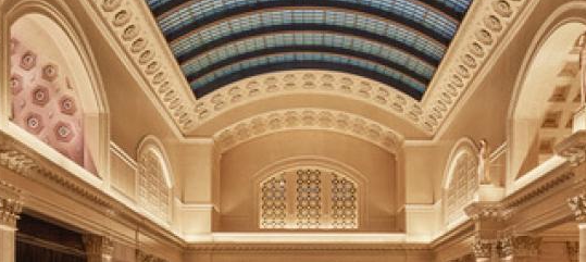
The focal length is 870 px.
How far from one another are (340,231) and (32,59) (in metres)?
27.4

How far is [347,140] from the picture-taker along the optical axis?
1978 inches

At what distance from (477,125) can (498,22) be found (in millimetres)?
6853

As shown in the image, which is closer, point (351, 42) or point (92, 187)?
point (92, 187)

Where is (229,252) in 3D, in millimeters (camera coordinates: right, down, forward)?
(-3498, 6762, 47806)

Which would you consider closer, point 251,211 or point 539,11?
point 539,11

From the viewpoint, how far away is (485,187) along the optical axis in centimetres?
3030

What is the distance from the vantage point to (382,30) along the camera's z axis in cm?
3920

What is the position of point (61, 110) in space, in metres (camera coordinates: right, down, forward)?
(-7.28, -0.64, 27.36)

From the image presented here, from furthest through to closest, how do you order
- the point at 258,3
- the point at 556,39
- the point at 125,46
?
the point at 258,3 > the point at 125,46 > the point at 556,39

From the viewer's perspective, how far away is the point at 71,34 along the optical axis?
2467cm

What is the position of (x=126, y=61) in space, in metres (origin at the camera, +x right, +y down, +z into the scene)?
(-6.12, -2.55, 32.10)

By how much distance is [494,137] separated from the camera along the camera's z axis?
102ft

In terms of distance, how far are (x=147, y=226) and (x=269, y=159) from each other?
15.7 meters

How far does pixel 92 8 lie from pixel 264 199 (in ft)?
82.1

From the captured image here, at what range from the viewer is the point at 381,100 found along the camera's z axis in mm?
46173

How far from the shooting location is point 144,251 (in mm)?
35679

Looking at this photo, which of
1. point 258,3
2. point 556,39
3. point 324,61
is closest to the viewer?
point 556,39

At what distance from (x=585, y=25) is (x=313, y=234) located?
2935cm

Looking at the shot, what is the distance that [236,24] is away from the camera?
127 ft

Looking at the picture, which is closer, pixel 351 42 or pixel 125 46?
pixel 125 46

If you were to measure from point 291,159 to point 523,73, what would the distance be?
24.9 meters

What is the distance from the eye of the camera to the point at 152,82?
36.6 meters
